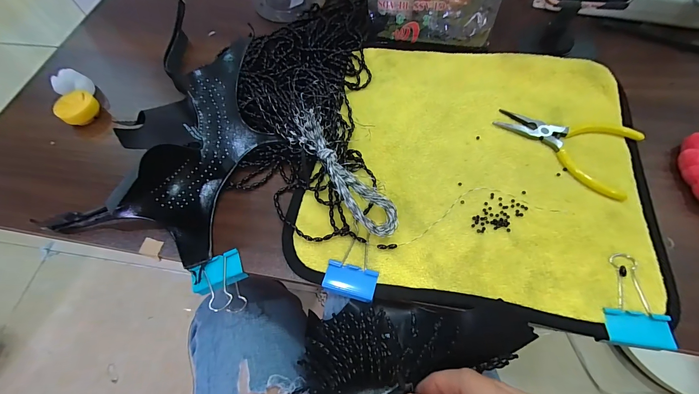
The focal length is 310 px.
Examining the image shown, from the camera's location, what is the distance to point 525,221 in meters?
0.248

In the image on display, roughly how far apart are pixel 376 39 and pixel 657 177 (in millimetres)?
296

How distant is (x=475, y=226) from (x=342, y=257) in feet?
0.358

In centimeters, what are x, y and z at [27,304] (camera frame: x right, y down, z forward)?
(-85.9, 28.5, 82.6)

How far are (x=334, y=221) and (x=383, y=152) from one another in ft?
0.268

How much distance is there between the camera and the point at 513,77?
31.7 cm

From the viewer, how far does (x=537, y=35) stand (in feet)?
1.149

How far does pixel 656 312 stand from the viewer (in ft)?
0.701

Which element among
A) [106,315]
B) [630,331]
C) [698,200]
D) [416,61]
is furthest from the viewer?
[106,315]

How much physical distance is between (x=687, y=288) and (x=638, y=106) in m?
0.174

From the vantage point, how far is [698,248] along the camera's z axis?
23.3 centimetres

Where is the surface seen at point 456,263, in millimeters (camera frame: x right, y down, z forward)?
(82, 51, 237)

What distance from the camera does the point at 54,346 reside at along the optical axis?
76.9 centimetres

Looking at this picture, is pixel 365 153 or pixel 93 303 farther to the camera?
pixel 93 303

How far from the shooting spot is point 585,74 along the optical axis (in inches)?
12.08

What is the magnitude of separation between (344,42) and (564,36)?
24.4 cm

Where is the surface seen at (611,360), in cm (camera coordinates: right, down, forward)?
(57.1, 35.6, 67.7)

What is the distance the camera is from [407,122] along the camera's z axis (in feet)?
0.995

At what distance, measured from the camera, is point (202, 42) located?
39.1 cm

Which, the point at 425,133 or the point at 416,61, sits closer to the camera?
the point at 425,133

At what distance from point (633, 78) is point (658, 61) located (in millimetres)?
41

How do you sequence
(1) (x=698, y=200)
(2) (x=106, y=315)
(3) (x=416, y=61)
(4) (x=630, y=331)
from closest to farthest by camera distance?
1. (4) (x=630, y=331)
2. (1) (x=698, y=200)
3. (3) (x=416, y=61)
4. (2) (x=106, y=315)

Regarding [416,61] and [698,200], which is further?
[416,61]
